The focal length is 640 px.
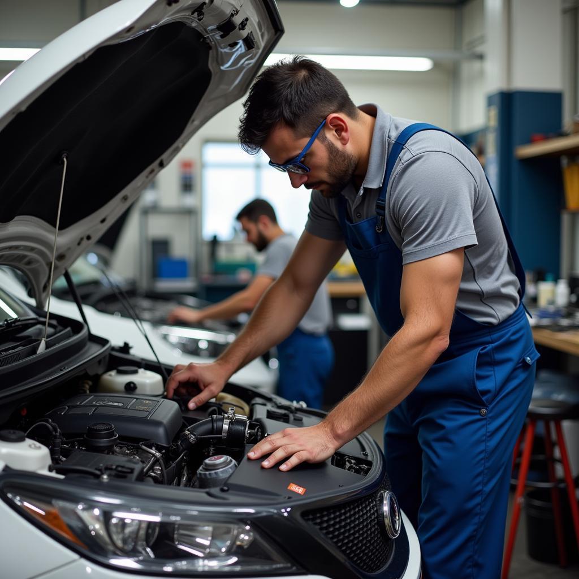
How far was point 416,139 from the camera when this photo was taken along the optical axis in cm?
144

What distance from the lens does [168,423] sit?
4.34ft

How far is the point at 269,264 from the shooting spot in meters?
3.48

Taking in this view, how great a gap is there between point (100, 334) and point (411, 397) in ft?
5.96

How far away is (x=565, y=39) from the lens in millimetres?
5660

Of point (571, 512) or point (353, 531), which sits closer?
point (353, 531)

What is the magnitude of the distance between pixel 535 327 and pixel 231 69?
7.32 feet

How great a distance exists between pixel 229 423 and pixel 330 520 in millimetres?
337

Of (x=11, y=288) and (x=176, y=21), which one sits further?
(x=11, y=288)

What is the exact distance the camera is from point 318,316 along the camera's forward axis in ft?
11.0

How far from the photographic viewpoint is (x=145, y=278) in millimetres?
7969

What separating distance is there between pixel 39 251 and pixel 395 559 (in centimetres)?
116

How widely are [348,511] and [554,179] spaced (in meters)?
3.62

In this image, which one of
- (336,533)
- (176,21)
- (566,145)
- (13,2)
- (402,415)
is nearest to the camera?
(336,533)

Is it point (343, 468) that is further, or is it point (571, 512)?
point (571, 512)

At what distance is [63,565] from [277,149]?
923 millimetres

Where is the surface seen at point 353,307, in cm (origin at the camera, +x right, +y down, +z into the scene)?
(56, 16, 559)

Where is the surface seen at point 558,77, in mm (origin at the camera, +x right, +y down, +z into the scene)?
(1774, -1398, 4215)

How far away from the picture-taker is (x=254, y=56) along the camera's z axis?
1649mm

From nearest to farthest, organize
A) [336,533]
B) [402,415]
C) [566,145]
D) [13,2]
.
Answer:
[336,533] < [402,415] < [566,145] < [13,2]

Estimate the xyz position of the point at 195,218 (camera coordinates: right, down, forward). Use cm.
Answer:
(-116, -88, 794)

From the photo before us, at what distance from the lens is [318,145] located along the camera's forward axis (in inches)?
56.1

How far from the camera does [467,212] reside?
1.33 meters
